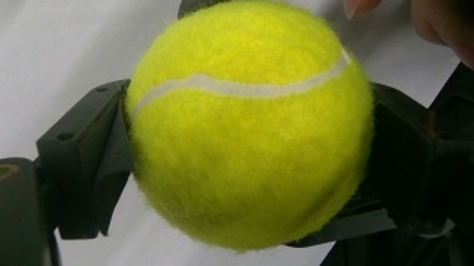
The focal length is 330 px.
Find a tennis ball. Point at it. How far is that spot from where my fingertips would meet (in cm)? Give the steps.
Where the fingertips would meet: pixel (242, 108), depth ≈ 10.8 cm
Tennis ball: pixel (248, 98), depth ≈ 5.9 cm
Ahead = object depth − fingertip depth = 5.9 − 10.8 = -4.9 cm
Right of the fingertips ≈ -0.1 cm
Down from the fingertips ≈ 0.0 cm
Distance = √(ahead² + right² + down²) = √((-4.9)² + (-0.1)² + 0.0²) = 4.9 cm
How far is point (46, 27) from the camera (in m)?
0.150
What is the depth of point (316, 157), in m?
0.061
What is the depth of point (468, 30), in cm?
12.9
